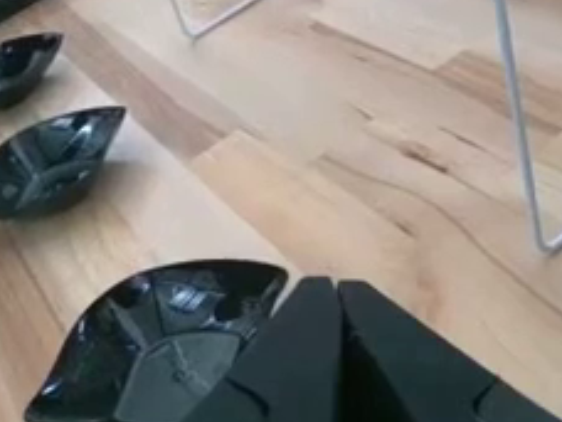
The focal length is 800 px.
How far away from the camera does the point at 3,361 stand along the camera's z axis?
373 millimetres

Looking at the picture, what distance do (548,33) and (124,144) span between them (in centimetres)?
24.7

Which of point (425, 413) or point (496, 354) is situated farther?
point (496, 354)

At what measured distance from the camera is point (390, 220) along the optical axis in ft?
1.13

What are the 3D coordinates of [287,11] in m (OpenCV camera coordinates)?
(0.004, -0.135, 0.533)

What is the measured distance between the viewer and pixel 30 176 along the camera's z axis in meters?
0.45

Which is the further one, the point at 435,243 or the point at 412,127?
the point at 412,127

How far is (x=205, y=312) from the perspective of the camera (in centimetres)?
31.1

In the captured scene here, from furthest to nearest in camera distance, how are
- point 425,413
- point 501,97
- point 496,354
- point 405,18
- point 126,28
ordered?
point 126,28
point 405,18
point 501,97
point 496,354
point 425,413

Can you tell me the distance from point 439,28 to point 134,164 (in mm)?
190

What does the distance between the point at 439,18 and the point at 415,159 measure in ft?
0.41

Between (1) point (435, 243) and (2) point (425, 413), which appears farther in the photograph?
(1) point (435, 243)

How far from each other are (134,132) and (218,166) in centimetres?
8.8

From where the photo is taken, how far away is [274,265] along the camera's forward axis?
348 mm

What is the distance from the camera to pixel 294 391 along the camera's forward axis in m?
0.07

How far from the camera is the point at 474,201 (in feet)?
1.11

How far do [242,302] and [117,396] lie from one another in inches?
2.29

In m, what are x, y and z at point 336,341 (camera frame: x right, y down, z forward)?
(0.006, 0.014, 0.085)

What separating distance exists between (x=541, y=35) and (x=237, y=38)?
0.667ft

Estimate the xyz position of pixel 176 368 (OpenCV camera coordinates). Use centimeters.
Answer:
(-4.0, 5.9, 30.4)

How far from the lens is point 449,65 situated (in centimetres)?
41.6

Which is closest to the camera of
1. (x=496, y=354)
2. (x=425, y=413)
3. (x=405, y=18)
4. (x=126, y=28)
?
(x=425, y=413)

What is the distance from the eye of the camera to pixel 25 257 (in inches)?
16.90
